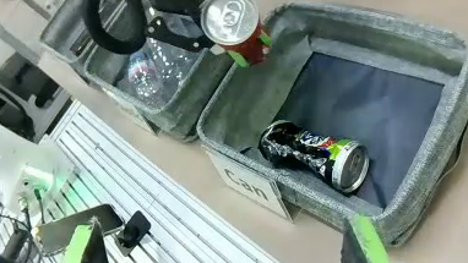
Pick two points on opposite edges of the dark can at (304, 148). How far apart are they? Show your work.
True span ≈ 12.9 cm
Opposite edges: (264, 132), (366, 173)
Span in the image = √((366 − 264)² + (173 − 132)²) = 110 px
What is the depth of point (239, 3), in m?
0.399
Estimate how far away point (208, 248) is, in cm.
73.6
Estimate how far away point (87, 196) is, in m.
0.992
